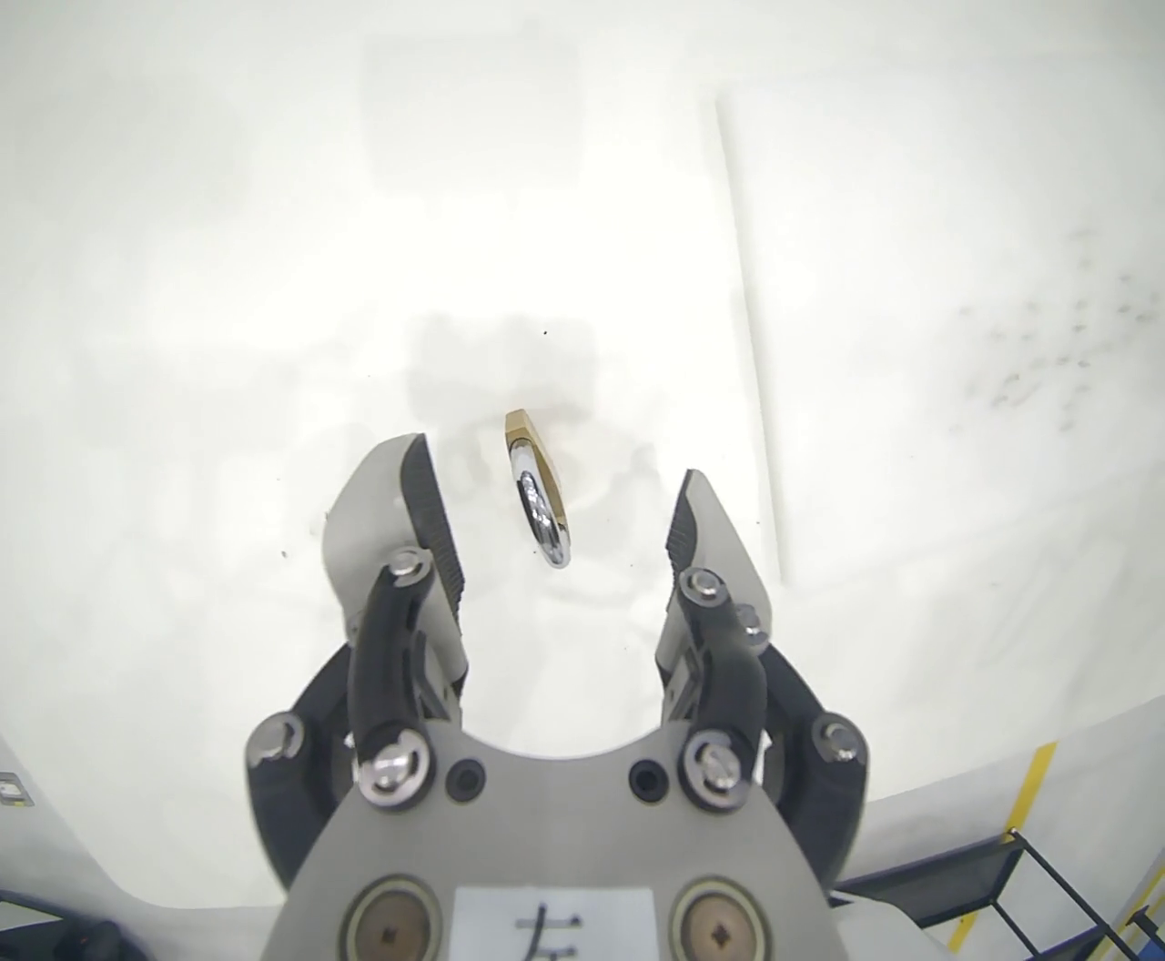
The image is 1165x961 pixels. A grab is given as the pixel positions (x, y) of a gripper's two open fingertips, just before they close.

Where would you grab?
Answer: [[501, 514], [587, 480]]

